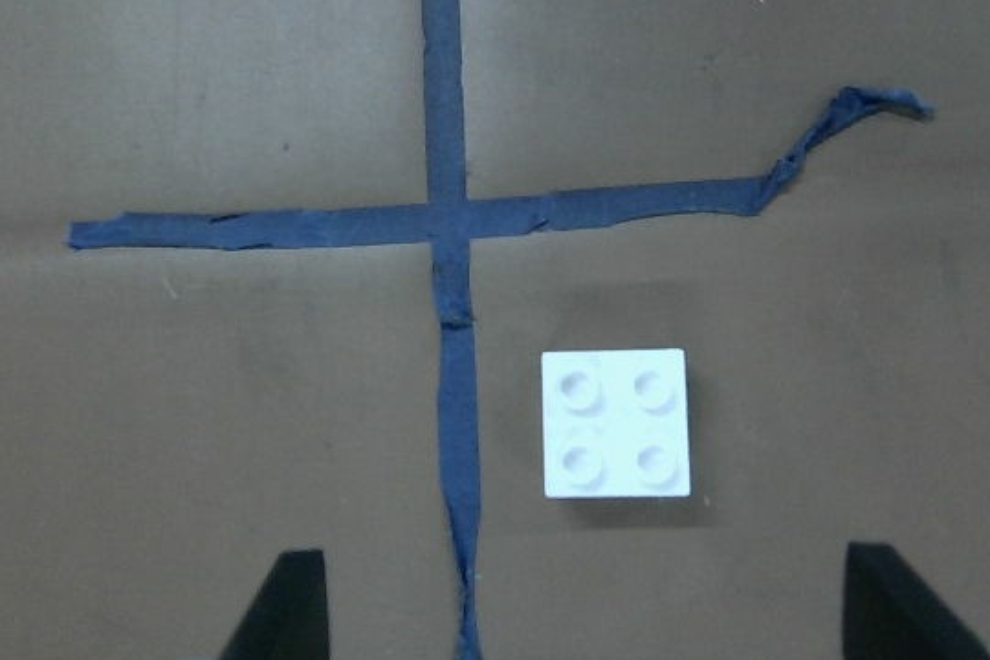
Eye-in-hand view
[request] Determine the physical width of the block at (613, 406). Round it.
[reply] 3 centimetres.
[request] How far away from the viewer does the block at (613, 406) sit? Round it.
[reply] 19 centimetres.
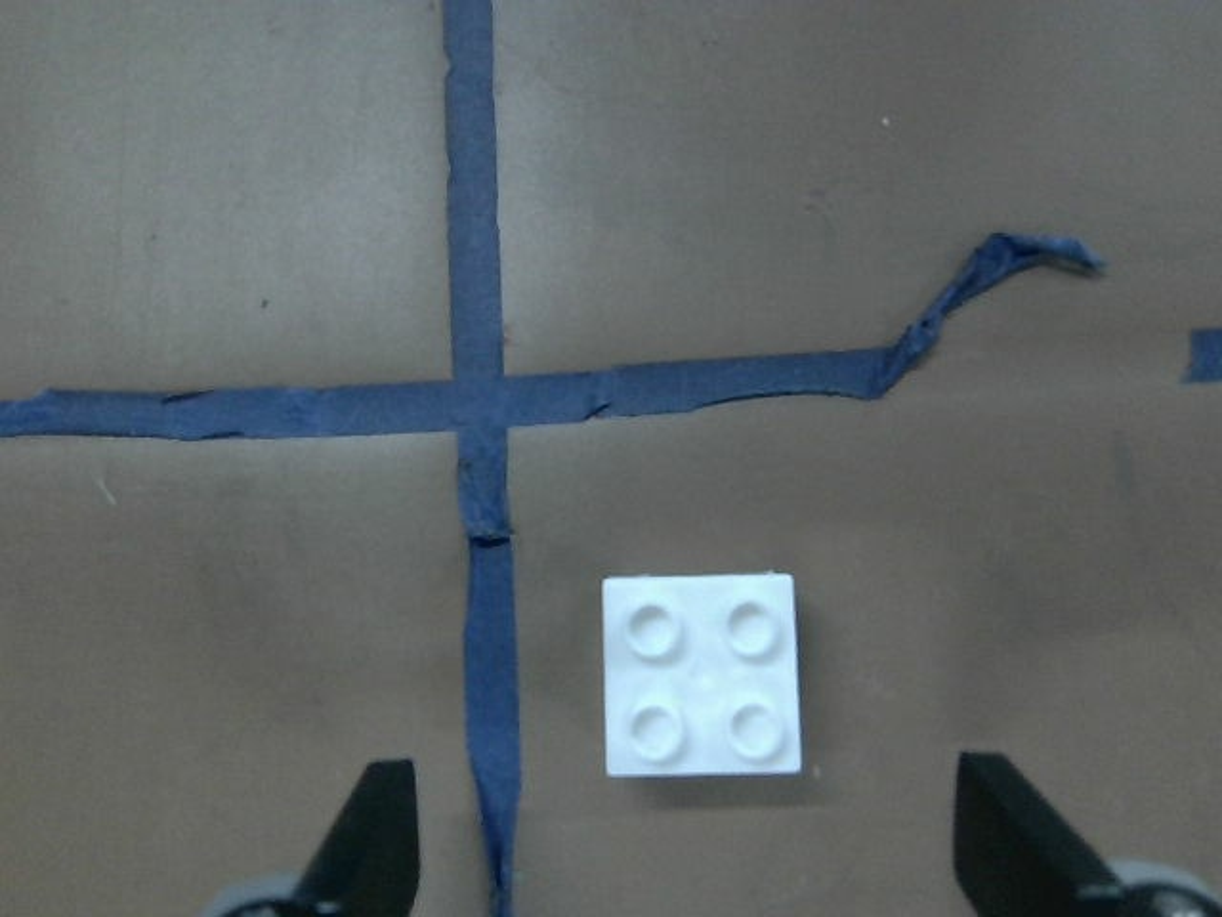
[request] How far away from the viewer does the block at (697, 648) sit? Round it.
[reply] 15 centimetres.
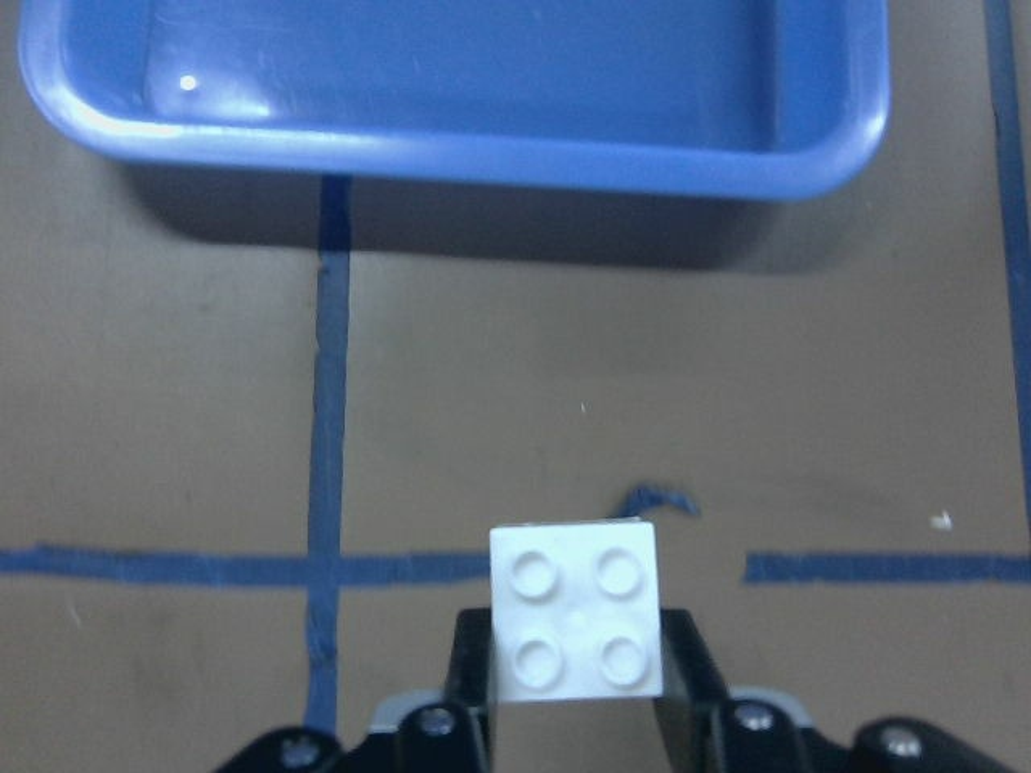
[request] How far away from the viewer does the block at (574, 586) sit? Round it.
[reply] 14 centimetres.
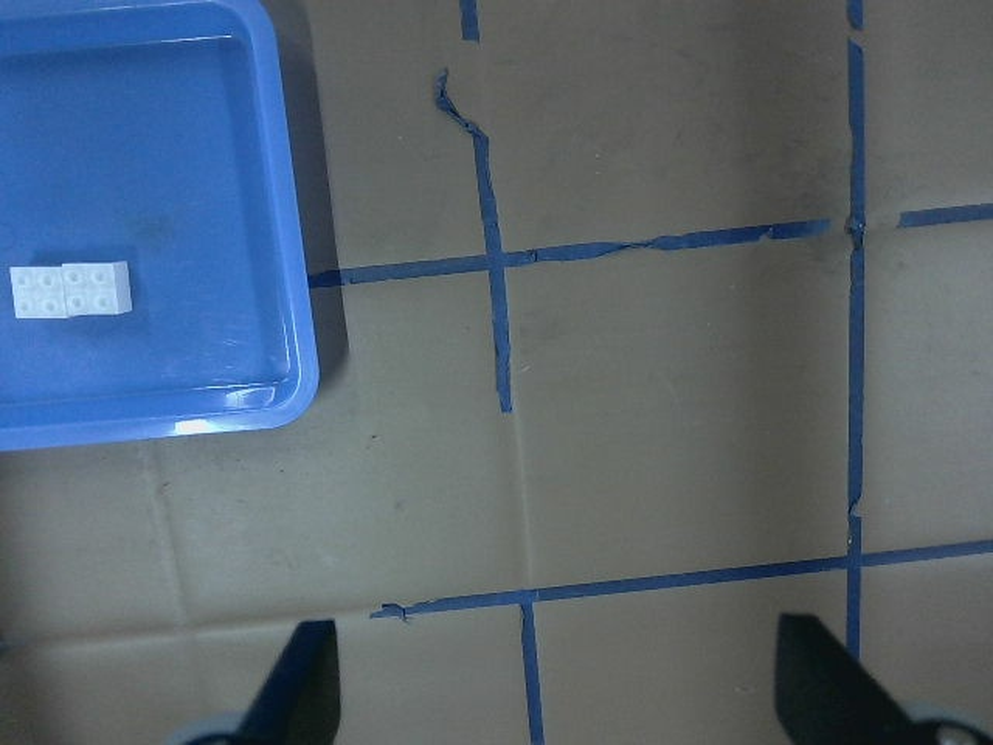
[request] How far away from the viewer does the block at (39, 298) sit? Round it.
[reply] 44 centimetres.
